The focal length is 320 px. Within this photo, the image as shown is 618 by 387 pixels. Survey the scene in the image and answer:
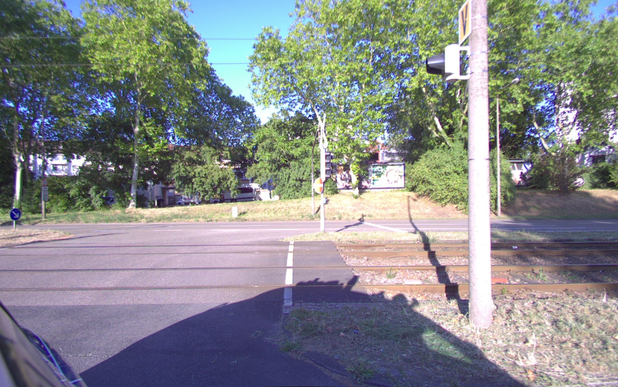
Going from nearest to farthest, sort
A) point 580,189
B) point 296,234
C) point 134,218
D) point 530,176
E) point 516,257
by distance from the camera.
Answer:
point 516,257, point 296,234, point 134,218, point 580,189, point 530,176

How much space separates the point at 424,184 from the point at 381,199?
13.4 ft

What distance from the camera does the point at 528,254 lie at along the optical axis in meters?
8.70

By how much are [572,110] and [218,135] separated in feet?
116

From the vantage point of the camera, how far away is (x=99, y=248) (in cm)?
988

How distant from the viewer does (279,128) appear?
37396 mm

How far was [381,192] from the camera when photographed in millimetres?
36010

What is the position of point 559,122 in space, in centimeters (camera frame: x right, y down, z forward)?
(2457, -652, 3085)

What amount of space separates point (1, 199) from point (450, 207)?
48223mm

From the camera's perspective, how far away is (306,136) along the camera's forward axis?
31731 mm

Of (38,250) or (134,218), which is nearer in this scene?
(38,250)

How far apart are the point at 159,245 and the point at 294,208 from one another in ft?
60.2

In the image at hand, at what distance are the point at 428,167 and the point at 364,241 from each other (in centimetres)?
2016

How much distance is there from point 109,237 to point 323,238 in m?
8.96

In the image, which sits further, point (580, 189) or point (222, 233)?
point (580, 189)

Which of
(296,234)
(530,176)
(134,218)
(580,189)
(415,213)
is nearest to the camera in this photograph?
(296,234)

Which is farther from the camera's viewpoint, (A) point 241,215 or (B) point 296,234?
(A) point 241,215

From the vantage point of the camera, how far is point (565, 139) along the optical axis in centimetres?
3003

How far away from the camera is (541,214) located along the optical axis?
26.5 metres

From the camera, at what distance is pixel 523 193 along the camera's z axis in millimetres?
31418

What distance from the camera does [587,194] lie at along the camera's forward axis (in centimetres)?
3062

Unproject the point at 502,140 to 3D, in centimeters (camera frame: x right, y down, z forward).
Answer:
(2471, -624, 3992)

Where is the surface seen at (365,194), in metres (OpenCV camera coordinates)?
(6.48, 0.22, 34.12)
